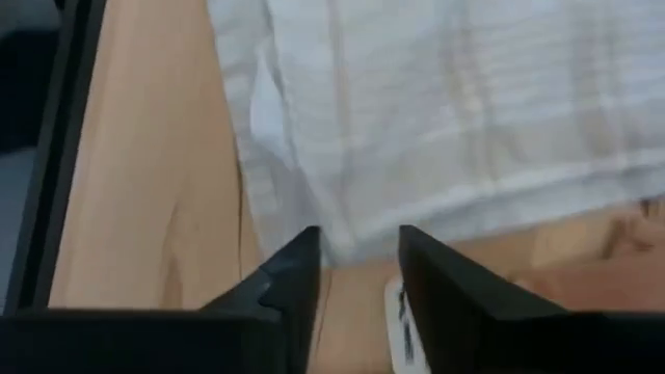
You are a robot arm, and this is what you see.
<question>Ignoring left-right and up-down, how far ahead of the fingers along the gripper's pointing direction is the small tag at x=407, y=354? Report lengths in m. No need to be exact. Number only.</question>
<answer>0.02</answer>
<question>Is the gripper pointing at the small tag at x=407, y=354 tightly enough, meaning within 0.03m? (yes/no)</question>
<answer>No.</answer>
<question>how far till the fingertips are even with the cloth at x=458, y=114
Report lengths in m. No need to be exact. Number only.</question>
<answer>0.07</answer>
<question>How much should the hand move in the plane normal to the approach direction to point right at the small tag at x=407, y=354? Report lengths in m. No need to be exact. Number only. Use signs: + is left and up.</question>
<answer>[-0.03, -0.07]</answer>
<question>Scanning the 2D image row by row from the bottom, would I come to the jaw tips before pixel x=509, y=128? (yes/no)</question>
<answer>Yes.</answer>
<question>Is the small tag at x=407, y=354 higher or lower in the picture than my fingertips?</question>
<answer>Lower.</answer>
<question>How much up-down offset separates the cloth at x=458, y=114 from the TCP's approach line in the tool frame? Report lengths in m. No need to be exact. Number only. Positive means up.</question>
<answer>0.03</answer>
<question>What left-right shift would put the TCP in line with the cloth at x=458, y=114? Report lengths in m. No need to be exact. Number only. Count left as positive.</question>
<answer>-0.05</answer>
